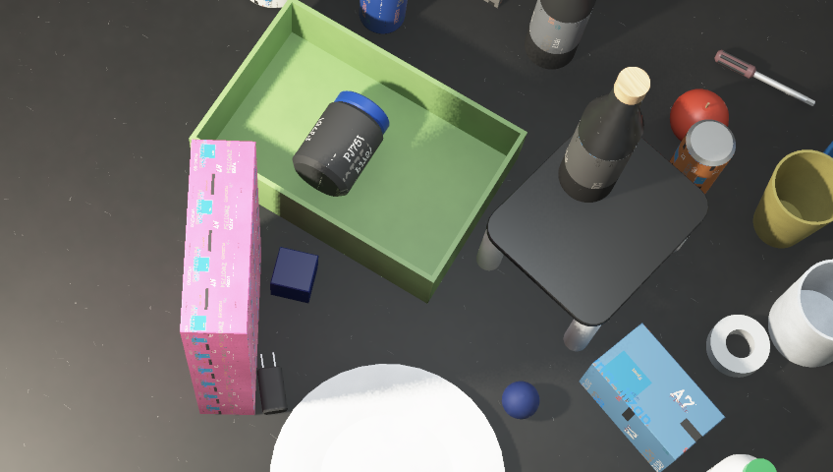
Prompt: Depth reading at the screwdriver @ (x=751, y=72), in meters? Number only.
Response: 1.76

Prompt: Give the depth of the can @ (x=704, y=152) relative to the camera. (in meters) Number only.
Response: 1.59

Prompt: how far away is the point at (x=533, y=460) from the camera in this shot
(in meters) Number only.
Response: 1.61

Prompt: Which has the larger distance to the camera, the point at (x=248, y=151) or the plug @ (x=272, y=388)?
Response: plug @ (x=272, y=388)

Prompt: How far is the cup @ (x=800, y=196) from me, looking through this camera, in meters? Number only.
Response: 1.70

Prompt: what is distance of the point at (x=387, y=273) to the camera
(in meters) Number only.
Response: 1.64

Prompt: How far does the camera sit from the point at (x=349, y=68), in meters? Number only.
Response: 1.73

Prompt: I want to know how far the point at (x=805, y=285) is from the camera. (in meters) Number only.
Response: 1.67

